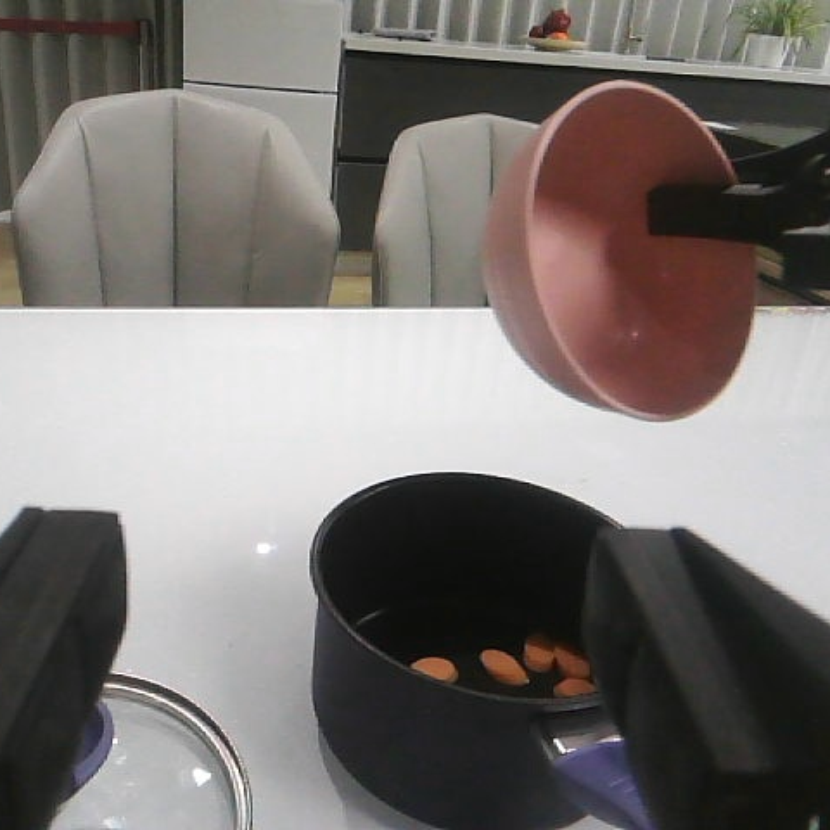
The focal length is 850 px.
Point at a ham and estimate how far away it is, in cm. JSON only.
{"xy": [509, 661], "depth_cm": 45.6}
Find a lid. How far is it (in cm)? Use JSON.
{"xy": [163, 778], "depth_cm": 38.1}
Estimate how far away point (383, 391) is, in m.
0.773
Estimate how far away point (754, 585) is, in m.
0.088
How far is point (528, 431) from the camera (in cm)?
72.2
